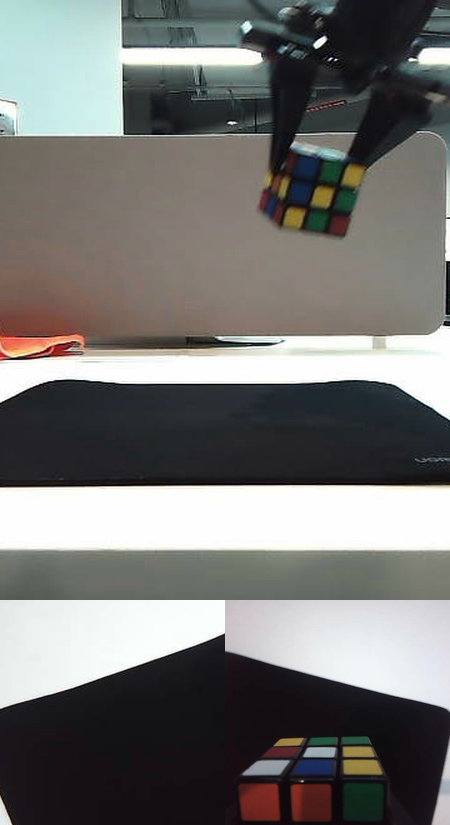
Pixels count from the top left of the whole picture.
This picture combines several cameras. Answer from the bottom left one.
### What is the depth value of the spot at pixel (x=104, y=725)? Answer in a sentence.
I'd say 0.434 m.

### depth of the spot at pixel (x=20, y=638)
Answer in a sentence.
Its depth is about 0.517 m.

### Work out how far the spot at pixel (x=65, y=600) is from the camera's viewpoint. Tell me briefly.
Around 0.566 m.

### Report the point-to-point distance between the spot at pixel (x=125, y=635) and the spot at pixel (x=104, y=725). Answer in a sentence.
I get 0.147 m.

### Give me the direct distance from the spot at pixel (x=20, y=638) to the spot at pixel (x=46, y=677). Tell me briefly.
Around 0.072 m, point to point.

